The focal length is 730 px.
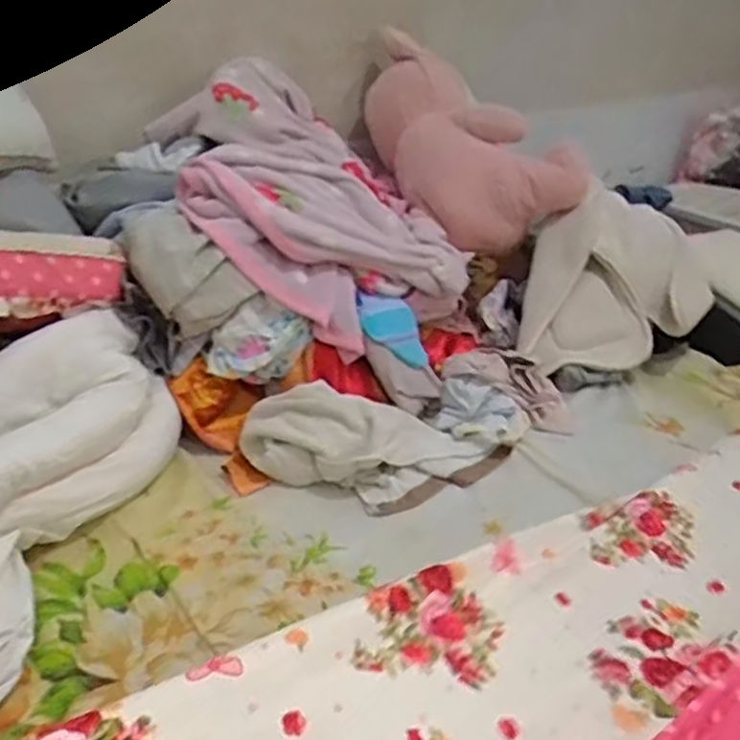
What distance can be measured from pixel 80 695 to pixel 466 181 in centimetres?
97.7

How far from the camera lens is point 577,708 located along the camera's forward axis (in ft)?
1.92

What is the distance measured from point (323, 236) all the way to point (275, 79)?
52.6cm

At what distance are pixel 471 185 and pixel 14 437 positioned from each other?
84.6cm

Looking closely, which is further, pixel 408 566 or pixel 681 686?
pixel 408 566

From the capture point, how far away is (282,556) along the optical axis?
802mm

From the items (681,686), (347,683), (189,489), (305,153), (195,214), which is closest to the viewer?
(347,683)

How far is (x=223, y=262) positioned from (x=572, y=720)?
2.210ft

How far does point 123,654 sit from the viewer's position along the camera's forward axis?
68.2 centimetres

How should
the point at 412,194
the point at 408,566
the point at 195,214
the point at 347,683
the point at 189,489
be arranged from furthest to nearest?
1. the point at 412,194
2. the point at 195,214
3. the point at 189,489
4. the point at 408,566
5. the point at 347,683

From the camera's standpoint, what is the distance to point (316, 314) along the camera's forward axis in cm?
99.4

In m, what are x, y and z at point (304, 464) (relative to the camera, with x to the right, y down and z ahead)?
(-0.081, 0.116, 0.898)

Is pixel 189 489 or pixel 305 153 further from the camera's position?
pixel 305 153

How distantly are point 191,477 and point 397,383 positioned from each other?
305 millimetres

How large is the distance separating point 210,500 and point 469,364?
0.41m

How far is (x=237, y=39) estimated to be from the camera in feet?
4.56

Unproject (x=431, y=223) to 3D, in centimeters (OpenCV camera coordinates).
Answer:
(10.3, -24.5, 122.1)

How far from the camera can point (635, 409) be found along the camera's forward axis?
115.2cm

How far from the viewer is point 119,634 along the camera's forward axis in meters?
0.70

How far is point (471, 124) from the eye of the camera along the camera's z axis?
1.40 m

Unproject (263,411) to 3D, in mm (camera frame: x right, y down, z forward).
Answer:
(-135, 53, 924)

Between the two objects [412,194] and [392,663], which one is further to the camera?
[412,194]

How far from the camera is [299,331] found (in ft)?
3.30
